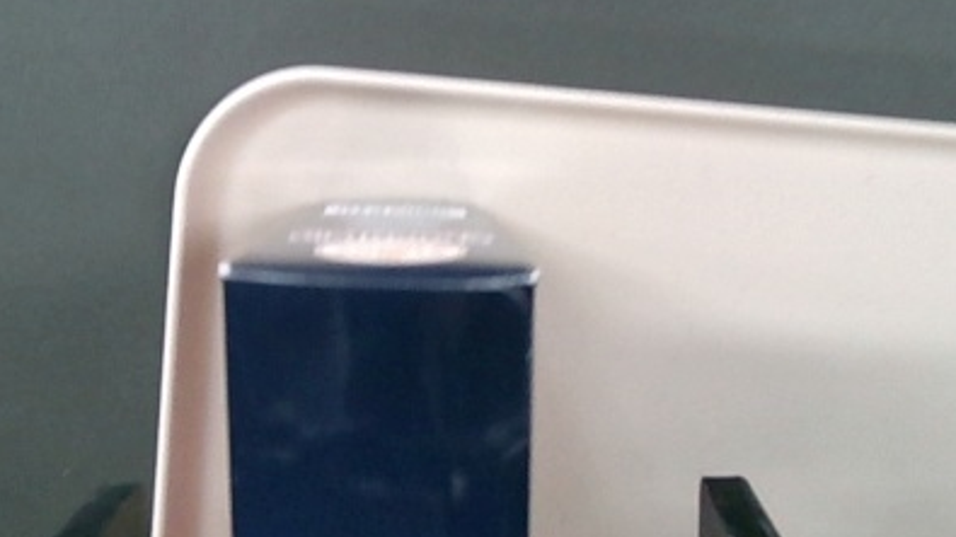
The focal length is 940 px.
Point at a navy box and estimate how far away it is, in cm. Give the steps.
Location: (378, 318)
Endpoints: (231, 474), (526, 474)
Span in the image = 526 - 231 = 295 px
Real span ≈ 5.2 cm
Depth = focal length × real span / span in the image = 940 × 5.2 / 295 = 16.6 cm
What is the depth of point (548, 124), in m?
0.239
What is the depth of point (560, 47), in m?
0.240
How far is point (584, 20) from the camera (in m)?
0.240
